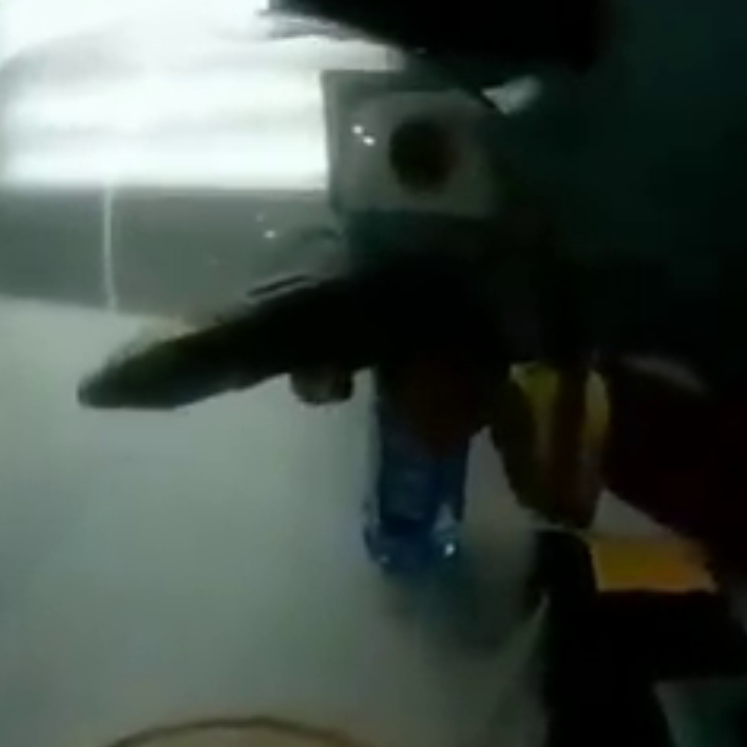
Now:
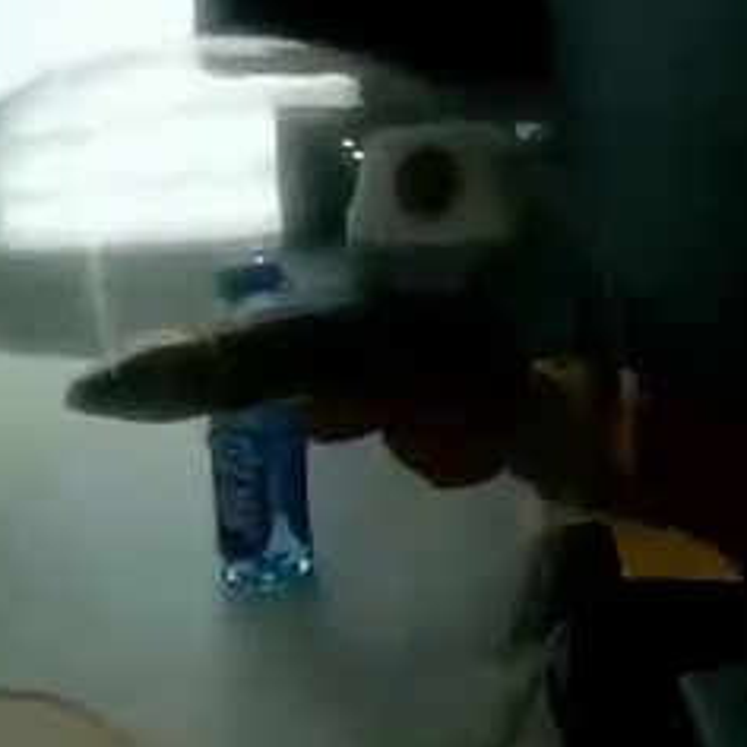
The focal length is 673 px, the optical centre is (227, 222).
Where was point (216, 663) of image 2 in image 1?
[400, 648]
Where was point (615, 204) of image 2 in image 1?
[650, 185]
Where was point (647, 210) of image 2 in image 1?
[679, 194]
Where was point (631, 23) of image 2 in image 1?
[675, 11]
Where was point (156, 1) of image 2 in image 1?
out of view
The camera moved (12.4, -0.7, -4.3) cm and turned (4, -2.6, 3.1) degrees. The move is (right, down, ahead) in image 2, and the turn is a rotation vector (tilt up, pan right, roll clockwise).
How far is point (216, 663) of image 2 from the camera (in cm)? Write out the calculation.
In image 1: (400, 648)
Lens distortion: too large to triangulate
Depth by eye: about 31.9 cm
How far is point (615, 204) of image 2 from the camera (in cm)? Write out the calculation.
In image 1: (650, 185)
Lens distortion: too large to triangulate
Depth by eye: about 108.8 cm
